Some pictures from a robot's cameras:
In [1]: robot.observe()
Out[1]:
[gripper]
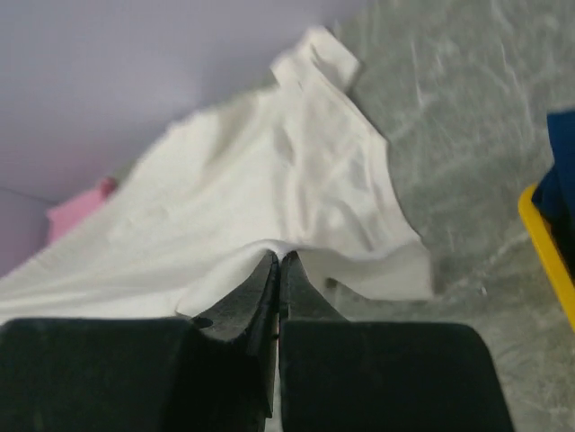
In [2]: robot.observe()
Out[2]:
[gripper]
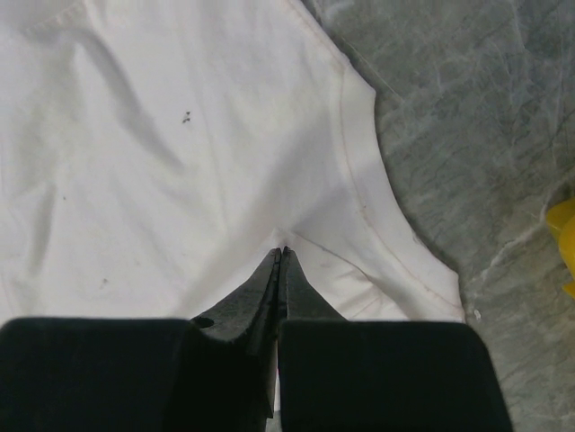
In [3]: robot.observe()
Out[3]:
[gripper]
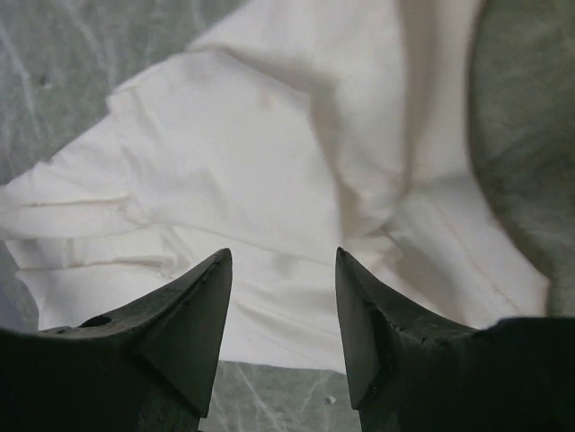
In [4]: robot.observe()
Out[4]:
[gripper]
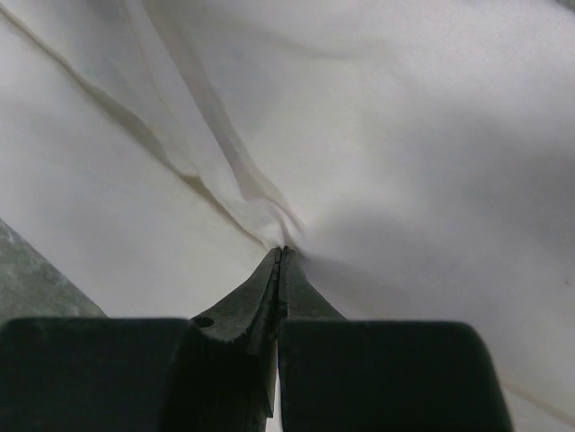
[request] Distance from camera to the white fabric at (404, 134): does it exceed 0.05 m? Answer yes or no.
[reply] Yes.
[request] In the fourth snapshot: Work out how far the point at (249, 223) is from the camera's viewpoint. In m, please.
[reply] 0.152
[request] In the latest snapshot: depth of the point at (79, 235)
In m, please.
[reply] 0.192
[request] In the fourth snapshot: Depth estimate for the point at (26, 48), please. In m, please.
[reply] 0.172
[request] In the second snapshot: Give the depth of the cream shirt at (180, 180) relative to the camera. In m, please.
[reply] 0.265
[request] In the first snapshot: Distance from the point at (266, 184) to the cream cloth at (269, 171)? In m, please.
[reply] 0.020
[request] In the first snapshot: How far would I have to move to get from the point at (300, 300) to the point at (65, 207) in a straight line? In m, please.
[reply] 0.904
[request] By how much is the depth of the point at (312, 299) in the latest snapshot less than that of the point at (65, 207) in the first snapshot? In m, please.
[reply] 0.725
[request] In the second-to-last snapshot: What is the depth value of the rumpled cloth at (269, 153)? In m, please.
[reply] 0.221
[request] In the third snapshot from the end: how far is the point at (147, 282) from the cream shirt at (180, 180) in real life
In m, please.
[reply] 0.095
